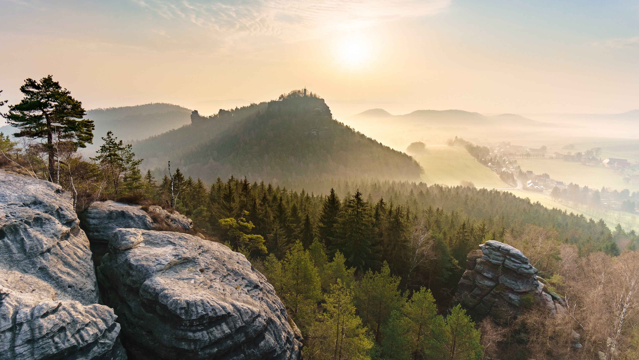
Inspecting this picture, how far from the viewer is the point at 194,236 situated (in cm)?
2317

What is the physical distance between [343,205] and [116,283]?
111 feet

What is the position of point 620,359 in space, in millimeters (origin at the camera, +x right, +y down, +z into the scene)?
(34264, 20407, 29359)

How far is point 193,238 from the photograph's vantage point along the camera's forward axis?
867 inches

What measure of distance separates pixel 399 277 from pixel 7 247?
36820mm

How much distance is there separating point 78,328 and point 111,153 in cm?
2713

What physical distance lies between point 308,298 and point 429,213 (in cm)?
5320

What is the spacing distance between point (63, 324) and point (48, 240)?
698cm

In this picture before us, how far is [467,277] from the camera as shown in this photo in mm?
44688

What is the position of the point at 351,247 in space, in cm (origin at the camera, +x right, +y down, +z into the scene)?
(518, 1083, 4169)

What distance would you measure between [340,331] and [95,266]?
68.9ft

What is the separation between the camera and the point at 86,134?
27141mm

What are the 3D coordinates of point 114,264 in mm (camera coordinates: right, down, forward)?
(-14610, 6040, 18359)

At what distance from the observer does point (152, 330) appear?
51.0 ft

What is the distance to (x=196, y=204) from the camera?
52.3 metres

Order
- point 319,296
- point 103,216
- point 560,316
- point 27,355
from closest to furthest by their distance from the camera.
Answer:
1. point 27,355
2. point 103,216
3. point 319,296
4. point 560,316

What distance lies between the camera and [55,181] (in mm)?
26062

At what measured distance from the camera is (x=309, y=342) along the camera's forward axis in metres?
24.3

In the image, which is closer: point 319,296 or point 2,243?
point 2,243

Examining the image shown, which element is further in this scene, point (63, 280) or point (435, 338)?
point (435, 338)

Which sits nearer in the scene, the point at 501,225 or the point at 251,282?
the point at 251,282

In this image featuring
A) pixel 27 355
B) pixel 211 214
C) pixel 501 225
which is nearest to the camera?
pixel 27 355

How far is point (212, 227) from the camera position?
149 ft
